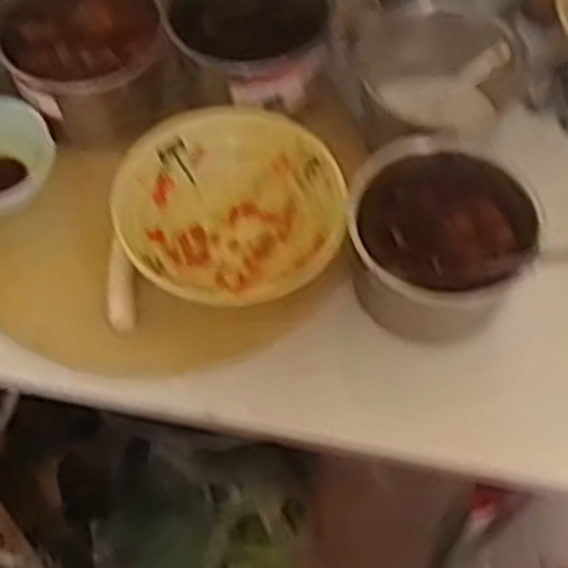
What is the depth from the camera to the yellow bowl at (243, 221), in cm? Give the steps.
Opposite edges: (108, 206), (348, 206)
Physical size parallel to the image plane: about 20.9 cm
Apparent size = 348 - 108 = 240 px
Focal length: about 960 px
Depth = focal length * physical size / apparent size = 960 * 20.9 / 240 = 83.6 cm
